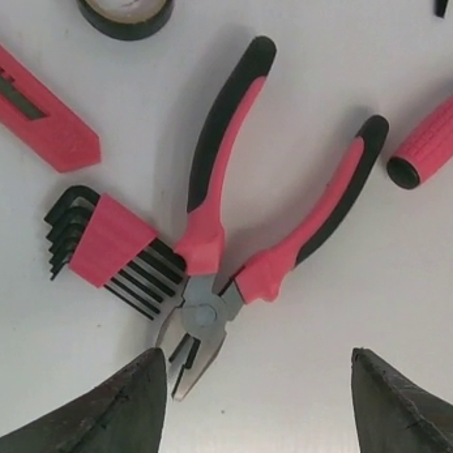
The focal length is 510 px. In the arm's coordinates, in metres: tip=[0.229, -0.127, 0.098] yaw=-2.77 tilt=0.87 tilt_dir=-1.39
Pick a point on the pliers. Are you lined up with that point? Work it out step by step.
Pliers: at (192, 333)
Where the gripper would land if it went straight down: (221, 340)
Offset right in the image ≈ -0.013 m
Offset up in the image ≈ 0.003 m
Image right, in the arm's axes = (cos(yaw), sin(yaw)) = (cos(-2.77), sin(-2.77)) = (-0.932, -0.363)
Image up, in the arm's axes = (-sin(yaw), cos(yaw)) = (0.363, -0.932)
Move = offset right · image right + offset up · image up = -0.013 · (-0.932, -0.363) + 0.003 · (0.363, -0.932) = (0.013, 0.002) m
New position = tip + move = (0.229, -0.127) + (0.013, 0.002) = (0.242, -0.125) m
Distance to move = √(0.013² + 0.002²) = 0.013 m
Lined up (within 0.02 m)? 0.013 < 0.02, so yes
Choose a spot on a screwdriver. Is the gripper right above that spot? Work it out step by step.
Screwdriver: at (451, 124)
Where the gripper would land if it went straight down: (221, 340)
Offset right in the image ≈ 0.107 m
Offset up in the image ≈ 0.098 m
Image right, in the arm's axes = (cos(yaw), sin(yaw)) = (cos(-2.77), sin(-2.77)) = (-0.932, -0.363)
Image up, in the arm's axes = (-sin(yaw), cos(yaw)) = (0.363, -0.932)
Move = offset right · image right + offset up · image up = 0.107 · (-0.932, -0.363) + 0.098 · (0.363, -0.932) = (-0.064, -0.130) m
New position = tip + move = (0.229, -0.127) + (-0.064, -0.130) = (0.165, -0.257) m
Distance to move = √((-0.064)² + (-0.130)²) = 0.145 m
Lined up (within 0.02 m)? 0.145 ≥ 0.02, so no
